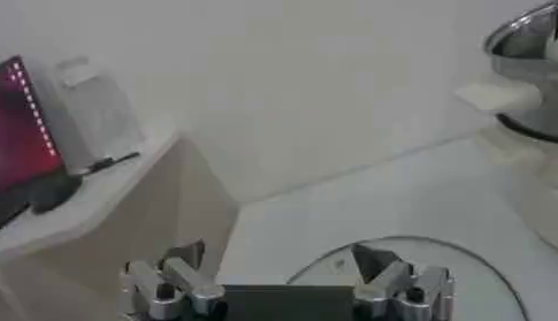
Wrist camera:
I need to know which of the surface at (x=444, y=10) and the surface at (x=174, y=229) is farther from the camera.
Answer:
the surface at (x=174, y=229)
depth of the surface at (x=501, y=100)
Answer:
34.2 cm
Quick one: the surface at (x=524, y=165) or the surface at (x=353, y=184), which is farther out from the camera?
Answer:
the surface at (x=353, y=184)
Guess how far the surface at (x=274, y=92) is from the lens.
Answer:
72.3 cm
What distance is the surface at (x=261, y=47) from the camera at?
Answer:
69.1 cm
